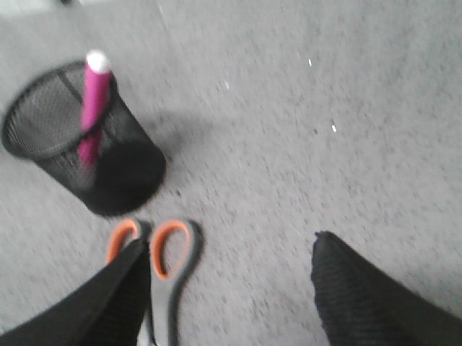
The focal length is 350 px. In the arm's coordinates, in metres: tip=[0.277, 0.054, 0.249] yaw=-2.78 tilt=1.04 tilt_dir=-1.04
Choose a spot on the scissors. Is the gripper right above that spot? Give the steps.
Scissors: pixel (159, 324)
Going straight down, the gripper lands at: (299, 341)
Gap right in the image ≈ -0.089 m
Gap up in the image ≈ 0.016 m
Image right, in the arm's axes = (cos(yaw), sin(yaw)) = (cos(-2.78), sin(-2.78)) = (-0.935, -0.354)
Image up, in the arm's axes = (-sin(yaw), cos(yaw)) = (0.354, -0.935)
Move = gap right × image right + gap up × image up = -0.089 × (-0.935, -0.354) + 0.016 × (0.354, -0.935) = (0.089, 0.017) m
Target = tip + move = (0.277, 0.054) + (0.089, 0.017) = (0.366, 0.071) m
Distance to move = √(0.089² + 0.017²) = 0.091 m
Lined up (within 0.02 m)? 0.091 ≥ 0.02, so no
